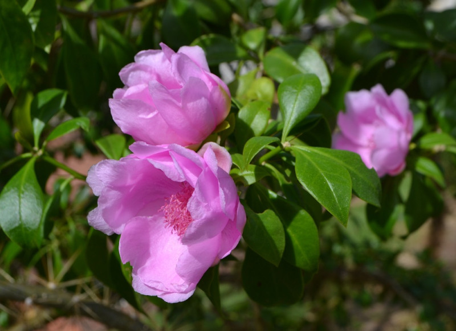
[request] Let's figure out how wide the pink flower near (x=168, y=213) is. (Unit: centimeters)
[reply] Maybe 4.8 cm.
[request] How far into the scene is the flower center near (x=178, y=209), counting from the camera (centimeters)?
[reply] Estimated at 23.0 cm.
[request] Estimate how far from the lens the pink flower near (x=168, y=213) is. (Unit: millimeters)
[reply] It's roughly 232 mm from the lens.
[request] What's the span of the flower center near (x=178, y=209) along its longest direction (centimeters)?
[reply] Around 1.7 cm, longest side.
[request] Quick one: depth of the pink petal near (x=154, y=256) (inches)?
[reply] 8.9 in, roughly.
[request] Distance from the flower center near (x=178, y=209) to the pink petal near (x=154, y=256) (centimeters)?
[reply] About 1.8 cm apart.
